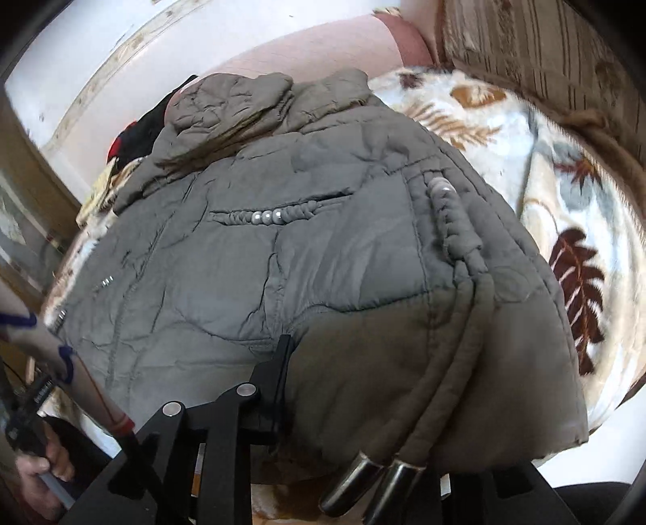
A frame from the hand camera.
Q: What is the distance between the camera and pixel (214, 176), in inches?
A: 10 in
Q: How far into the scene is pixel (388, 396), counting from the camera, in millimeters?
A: 77 mm
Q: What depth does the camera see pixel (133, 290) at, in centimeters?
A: 18 cm
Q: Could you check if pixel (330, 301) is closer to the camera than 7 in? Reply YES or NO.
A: YES
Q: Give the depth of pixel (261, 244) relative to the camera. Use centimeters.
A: 16 cm
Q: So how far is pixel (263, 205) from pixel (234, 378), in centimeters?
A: 13 cm
